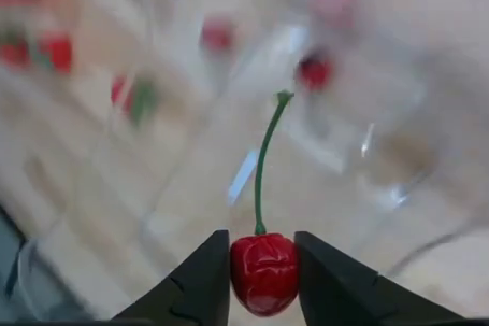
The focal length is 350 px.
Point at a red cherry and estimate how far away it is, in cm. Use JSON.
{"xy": [263, 253], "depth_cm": 9.6}
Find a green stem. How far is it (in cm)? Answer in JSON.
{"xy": [285, 96], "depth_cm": 23.9}
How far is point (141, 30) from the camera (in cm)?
28.7
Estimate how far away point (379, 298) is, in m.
0.064
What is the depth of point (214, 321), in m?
0.068
